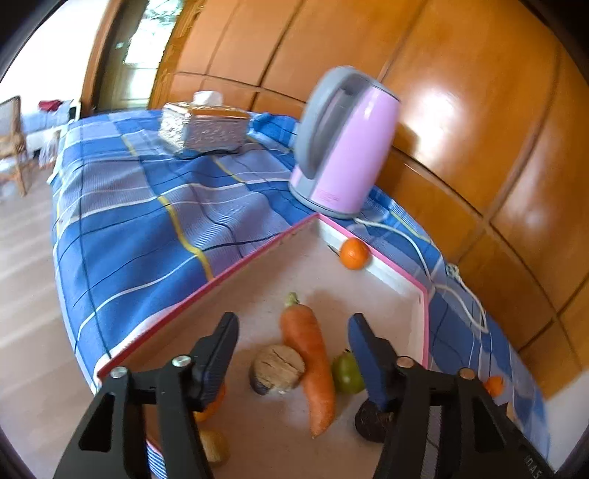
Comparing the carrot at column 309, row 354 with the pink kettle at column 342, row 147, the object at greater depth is the pink kettle.
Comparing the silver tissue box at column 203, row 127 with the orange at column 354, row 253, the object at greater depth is the silver tissue box.
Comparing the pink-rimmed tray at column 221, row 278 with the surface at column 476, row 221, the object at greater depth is the surface at column 476, row 221.
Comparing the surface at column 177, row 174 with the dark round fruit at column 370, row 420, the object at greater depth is the surface at column 177, row 174.
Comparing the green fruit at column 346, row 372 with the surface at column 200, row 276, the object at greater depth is the surface at column 200, row 276.
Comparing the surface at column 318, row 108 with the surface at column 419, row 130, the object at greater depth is the surface at column 419, row 130.
